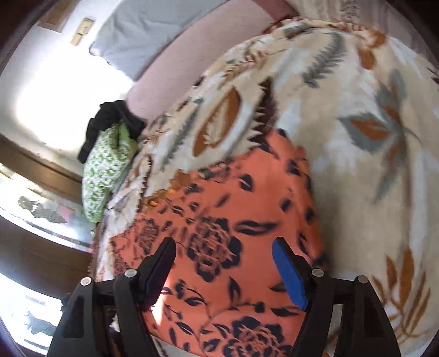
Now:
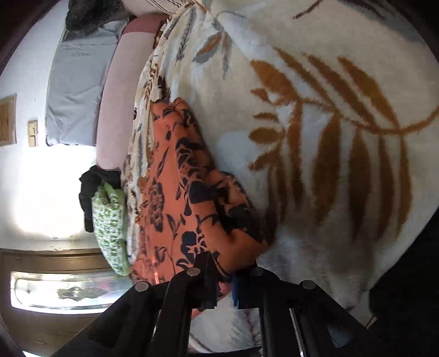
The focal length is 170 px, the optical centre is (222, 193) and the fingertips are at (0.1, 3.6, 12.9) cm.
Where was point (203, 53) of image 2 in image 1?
[356, 127]
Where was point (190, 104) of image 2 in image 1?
[313, 171]
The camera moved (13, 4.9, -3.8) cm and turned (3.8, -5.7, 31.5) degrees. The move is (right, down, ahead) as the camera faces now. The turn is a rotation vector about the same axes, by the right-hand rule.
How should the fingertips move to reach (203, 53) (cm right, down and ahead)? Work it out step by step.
Match in image 1: (356, 127)
Lens distortion: too large to triangulate
Depth by eye ≈ 16.6 cm
Right of the camera ≈ -2.6 cm
Down from the camera ≈ -18.5 cm
From the fingertips = (right, down, depth) - fingertips = (-2.6, -18.5, 16.6) - (0.1, 3.6, 12.9) = (-2.7, -22.1, 3.7) cm
If I closed now, would that point be between the fingertips? no
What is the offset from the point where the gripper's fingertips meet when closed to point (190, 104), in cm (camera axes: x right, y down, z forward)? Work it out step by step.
Match in image 1: (313, 171)
Lens distortion: too large to triangulate
Depth by eye ≈ 19.1 cm
Right of the camera ≈ -4.1 cm
Down from the camera ≈ -11.3 cm
From the fingertips = (right, down, depth) - fingertips = (-4.1, -11.3, 19.1) - (0.1, 3.6, 12.9) = (-4.2, -14.9, 6.2) cm
If I closed now, would that point be between the fingertips? no
